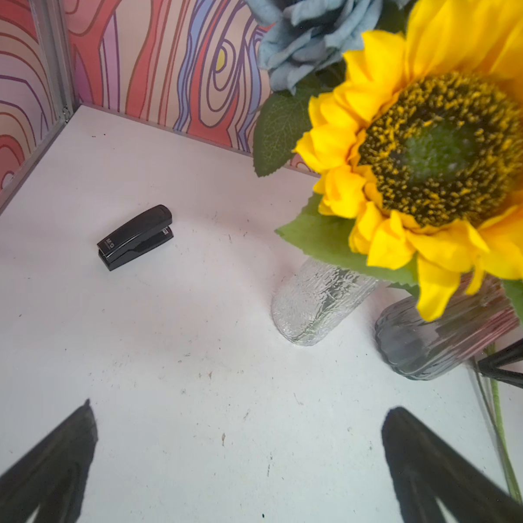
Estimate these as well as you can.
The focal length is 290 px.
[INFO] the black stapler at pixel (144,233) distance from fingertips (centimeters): 32.1
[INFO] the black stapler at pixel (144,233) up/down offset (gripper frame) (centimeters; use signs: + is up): -5.9
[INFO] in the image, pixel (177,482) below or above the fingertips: below
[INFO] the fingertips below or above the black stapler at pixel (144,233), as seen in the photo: below
